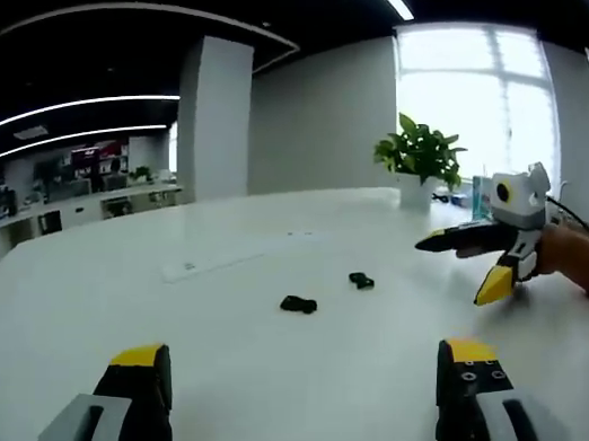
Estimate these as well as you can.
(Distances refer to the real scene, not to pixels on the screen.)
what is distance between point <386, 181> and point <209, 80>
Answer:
215.5 centimeters
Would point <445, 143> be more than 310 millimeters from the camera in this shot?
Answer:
yes
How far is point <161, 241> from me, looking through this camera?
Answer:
39.2 centimeters
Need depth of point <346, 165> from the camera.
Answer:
260.7 centimeters
